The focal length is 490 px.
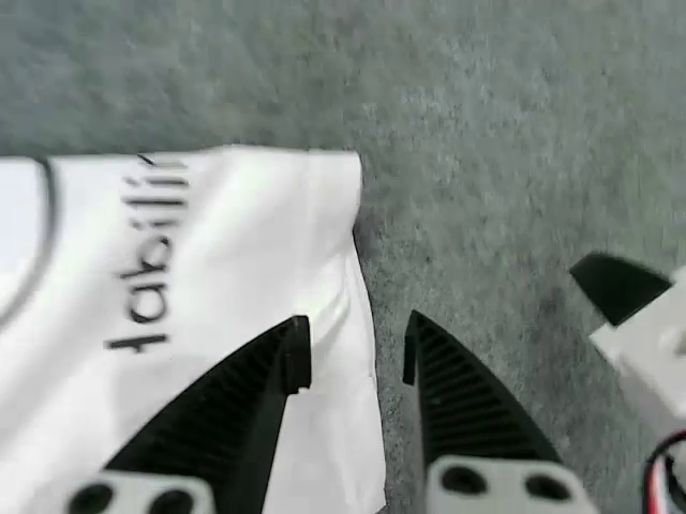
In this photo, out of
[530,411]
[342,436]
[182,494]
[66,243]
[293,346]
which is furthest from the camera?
[530,411]

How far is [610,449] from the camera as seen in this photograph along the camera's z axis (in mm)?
279

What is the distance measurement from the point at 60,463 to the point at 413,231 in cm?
17.1

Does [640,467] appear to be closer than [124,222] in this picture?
No

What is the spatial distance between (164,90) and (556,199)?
0.224 meters

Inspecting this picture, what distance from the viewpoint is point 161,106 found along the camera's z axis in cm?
19.3

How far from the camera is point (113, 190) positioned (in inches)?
7.06

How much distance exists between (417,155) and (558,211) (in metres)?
0.103

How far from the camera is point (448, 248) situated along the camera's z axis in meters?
0.247

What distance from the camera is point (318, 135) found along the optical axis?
224 mm

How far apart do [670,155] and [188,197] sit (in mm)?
341

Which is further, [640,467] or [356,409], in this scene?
[640,467]

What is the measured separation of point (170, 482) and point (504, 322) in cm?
21.6

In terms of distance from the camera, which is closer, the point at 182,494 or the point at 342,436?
the point at 182,494

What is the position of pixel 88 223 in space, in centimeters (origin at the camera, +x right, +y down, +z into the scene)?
(-8.6, -1.0, 17.4)

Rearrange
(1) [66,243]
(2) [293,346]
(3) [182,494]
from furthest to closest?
(1) [66,243]
(2) [293,346]
(3) [182,494]

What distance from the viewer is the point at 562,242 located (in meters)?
0.287

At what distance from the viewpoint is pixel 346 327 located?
8.44 inches

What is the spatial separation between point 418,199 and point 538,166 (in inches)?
3.66

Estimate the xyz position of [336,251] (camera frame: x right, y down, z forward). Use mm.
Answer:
(2, 0, 216)

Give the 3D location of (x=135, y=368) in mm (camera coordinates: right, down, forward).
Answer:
(-70, 42, 174)

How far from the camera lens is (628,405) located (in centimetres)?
29.1

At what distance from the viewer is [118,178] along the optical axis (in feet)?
0.594
